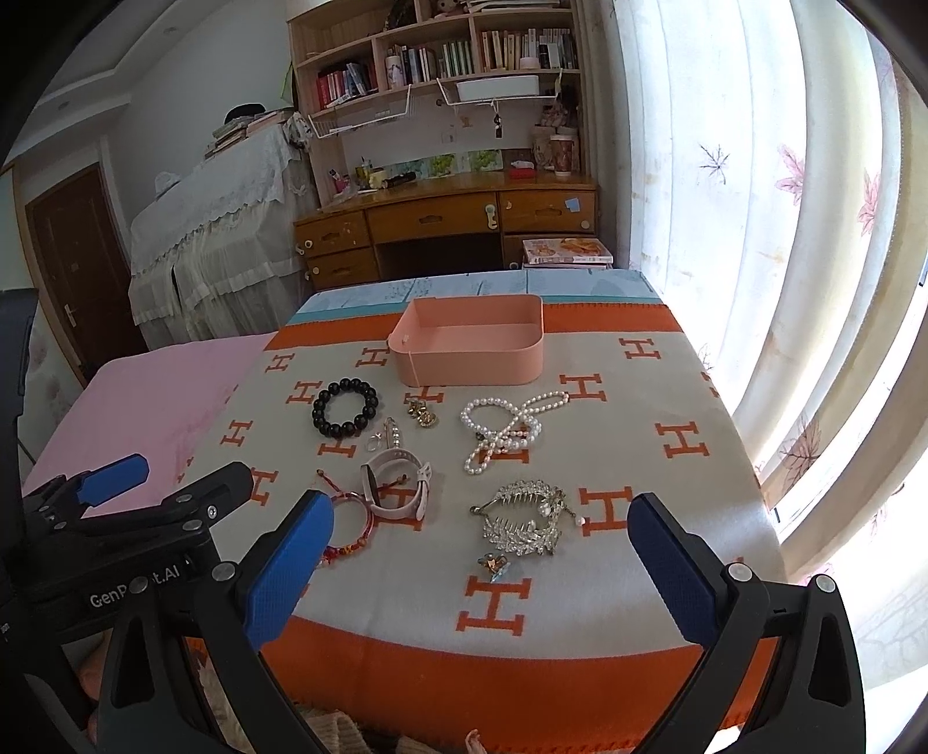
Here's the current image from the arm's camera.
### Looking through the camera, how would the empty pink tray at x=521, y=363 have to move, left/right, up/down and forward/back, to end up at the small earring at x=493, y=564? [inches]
left: 1.6, down: 6.9, back: 6.3

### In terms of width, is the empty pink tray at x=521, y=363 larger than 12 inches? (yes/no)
No

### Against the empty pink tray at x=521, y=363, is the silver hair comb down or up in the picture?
down

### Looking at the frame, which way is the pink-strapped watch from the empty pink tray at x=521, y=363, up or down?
down

